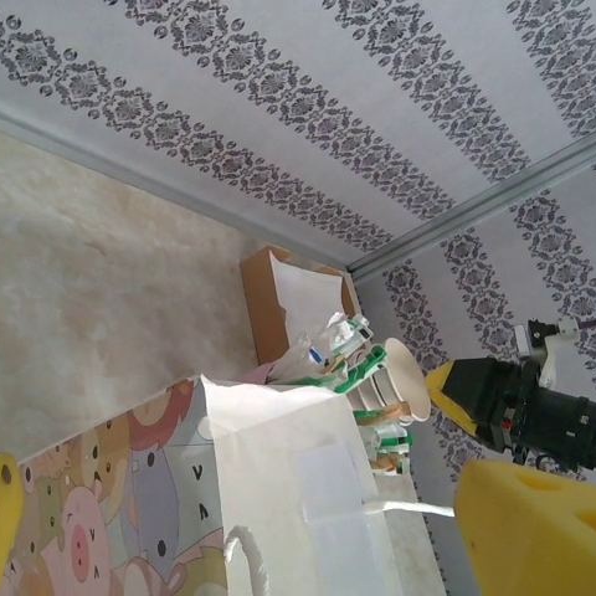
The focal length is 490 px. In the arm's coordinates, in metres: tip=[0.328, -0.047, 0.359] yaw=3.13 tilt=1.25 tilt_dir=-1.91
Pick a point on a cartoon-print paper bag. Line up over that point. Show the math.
Cartoon-print paper bag: at (121, 520)
Going straight down, the gripper lands: left of the picture
Gap right in the picture: about 0.063 m
Gap up in the picture: about 0.027 m
Picture right, in the arm's axes = (cos(yaw), sin(yaw)) = (cos(3.13), sin(3.13)) = (-1.000, 0.012)
Picture up, in the arm's axes = (-sin(yaw), cos(yaw)) = (-0.012, -1.000)
Move = gap right * picture right + gap up * picture up = 0.063 * (-1.000, 0.012) + 0.027 * (-0.012, -1.000) = (-0.063, -0.026) m
Target = tip + move = (0.328, -0.047) + (-0.063, -0.026) = (0.265, -0.073) m
Length of the move = sqrt((-0.063)^2 + (-0.026)^2) = 0.068 m
Lined up before moving (within 0.02 m)? 0.068 >= 0.02, so no
